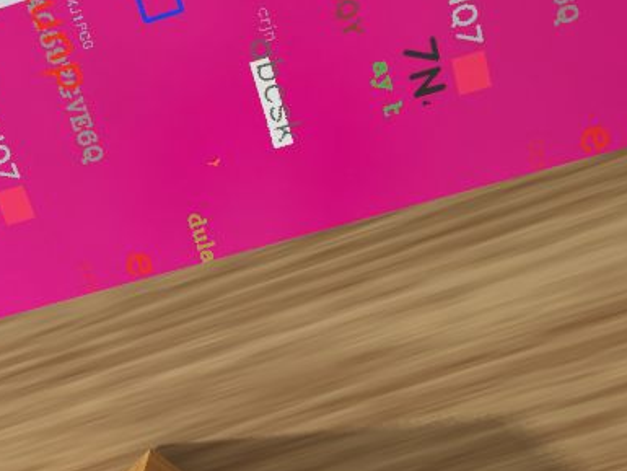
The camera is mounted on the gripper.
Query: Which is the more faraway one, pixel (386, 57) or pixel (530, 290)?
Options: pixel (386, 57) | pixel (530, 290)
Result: pixel (530, 290)
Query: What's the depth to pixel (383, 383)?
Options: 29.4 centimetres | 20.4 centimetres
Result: 20.4 centimetres
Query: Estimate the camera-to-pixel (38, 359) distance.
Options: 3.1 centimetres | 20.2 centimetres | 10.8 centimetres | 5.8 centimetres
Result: 20.2 centimetres
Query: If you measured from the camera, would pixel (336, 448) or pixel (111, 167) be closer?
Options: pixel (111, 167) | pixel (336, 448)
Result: pixel (111, 167)
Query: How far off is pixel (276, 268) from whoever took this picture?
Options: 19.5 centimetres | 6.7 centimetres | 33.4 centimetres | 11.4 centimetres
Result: 19.5 centimetres
